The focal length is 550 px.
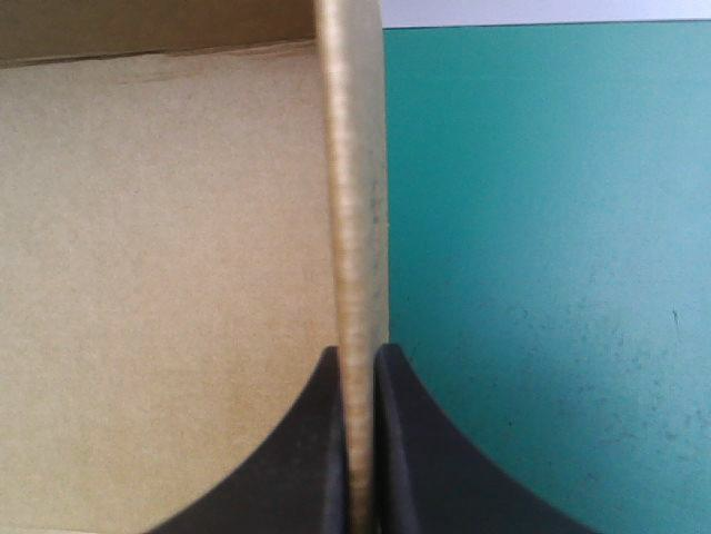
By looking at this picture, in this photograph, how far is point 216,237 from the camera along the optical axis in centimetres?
19.3

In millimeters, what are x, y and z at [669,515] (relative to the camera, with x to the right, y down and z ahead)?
(168, 146, 294)

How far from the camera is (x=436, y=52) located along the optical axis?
0.498m

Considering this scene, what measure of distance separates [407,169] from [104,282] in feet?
0.994

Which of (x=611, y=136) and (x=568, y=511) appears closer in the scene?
(x=568, y=511)

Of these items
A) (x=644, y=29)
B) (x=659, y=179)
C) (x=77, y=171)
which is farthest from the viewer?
(x=644, y=29)

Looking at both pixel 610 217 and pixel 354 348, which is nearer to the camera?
pixel 354 348

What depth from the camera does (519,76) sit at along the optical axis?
447 mm

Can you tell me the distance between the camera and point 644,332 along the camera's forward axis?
0.333 meters

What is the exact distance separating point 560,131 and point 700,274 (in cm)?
14.0

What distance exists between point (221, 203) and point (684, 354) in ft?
0.919

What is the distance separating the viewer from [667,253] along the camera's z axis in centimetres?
34.4

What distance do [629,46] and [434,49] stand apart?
6.34 inches

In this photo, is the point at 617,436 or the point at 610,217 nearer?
the point at 617,436

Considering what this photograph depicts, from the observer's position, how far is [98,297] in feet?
0.667

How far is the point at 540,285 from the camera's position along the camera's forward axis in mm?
374

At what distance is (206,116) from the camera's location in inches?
7.47

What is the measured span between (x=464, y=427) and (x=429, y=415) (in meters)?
0.294

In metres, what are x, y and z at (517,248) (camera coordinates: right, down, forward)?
(0.116, 0.005, 0.391)

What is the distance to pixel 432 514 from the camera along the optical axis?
0.062m

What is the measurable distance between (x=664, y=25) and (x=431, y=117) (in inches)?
7.17

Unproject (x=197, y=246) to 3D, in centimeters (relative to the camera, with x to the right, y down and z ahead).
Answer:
(-5.5, 0.2, 19.4)

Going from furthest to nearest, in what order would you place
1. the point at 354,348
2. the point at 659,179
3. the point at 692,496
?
the point at 659,179 > the point at 692,496 > the point at 354,348
